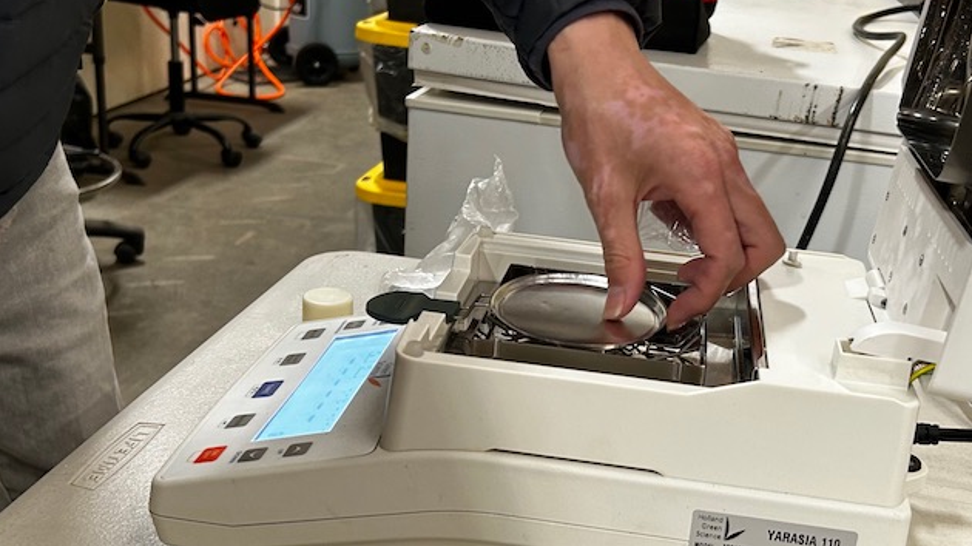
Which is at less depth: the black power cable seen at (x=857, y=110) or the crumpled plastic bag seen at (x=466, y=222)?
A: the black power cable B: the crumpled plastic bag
B
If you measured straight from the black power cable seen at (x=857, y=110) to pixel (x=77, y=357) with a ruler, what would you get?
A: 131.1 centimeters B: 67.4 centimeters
B
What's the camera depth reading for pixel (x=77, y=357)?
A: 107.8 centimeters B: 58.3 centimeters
A
